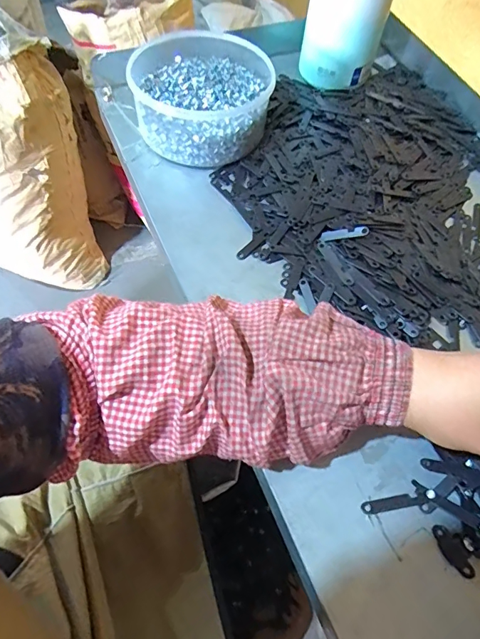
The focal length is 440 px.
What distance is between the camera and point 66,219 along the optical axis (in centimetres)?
123.7

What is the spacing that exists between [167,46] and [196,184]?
0.17 metres

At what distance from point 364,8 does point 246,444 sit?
478 mm

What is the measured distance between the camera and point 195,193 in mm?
454

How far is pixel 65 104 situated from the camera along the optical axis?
1087 millimetres

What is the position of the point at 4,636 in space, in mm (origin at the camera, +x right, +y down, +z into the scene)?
(-121, 164, 227)

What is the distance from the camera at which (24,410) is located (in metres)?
0.24

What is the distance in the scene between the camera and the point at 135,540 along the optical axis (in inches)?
18.30

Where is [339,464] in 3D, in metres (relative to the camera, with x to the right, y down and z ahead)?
(0.072, 0.105, 0.318)

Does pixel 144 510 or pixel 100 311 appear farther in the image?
pixel 144 510

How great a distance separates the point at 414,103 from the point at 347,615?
1.739ft

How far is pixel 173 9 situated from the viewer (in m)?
1.10

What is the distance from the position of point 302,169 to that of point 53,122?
2.885ft

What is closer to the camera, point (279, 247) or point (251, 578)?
point (279, 247)

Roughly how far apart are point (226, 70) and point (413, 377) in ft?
1.31

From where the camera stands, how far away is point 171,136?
0.45 m

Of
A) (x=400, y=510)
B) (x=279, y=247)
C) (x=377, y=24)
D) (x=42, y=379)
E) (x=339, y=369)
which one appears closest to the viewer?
(x=42, y=379)

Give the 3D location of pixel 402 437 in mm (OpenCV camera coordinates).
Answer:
(122, 89, 331)

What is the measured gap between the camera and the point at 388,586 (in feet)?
0.92

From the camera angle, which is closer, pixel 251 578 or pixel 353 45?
pixel 353 45

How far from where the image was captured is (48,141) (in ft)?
3.61

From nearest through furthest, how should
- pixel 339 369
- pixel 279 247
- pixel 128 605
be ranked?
pixel 339 369 < pixel 279 247 < pixel 128 605

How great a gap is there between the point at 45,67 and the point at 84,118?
0.20m
